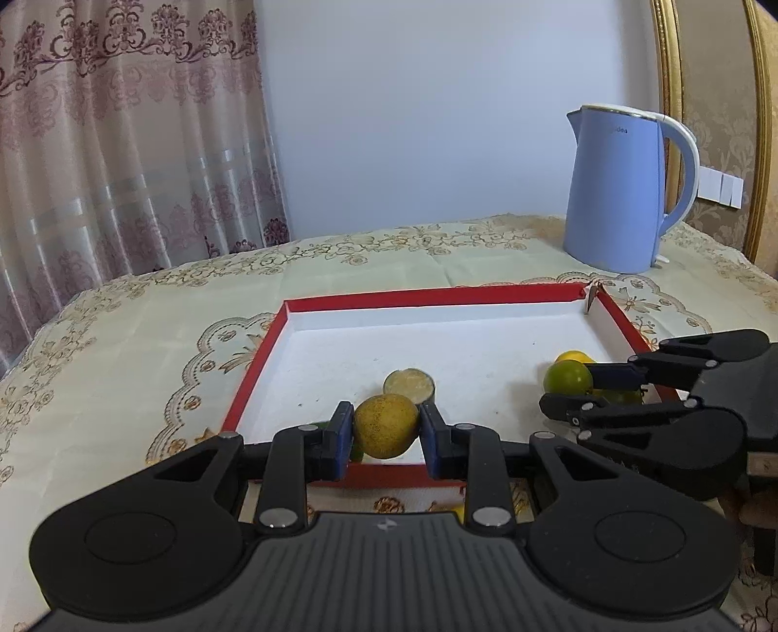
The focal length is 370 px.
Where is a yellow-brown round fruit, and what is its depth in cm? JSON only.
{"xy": [384, 420], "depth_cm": 13.5}
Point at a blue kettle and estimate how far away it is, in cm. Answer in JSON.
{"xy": [617, 222], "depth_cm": 40.9}
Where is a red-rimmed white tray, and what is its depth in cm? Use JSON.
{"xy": [487, 345], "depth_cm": 31.8}
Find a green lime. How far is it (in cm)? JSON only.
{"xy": [565, 376], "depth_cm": 22.0}
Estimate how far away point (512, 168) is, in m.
1.007
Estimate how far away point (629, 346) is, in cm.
26.4
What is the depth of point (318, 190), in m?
1.208
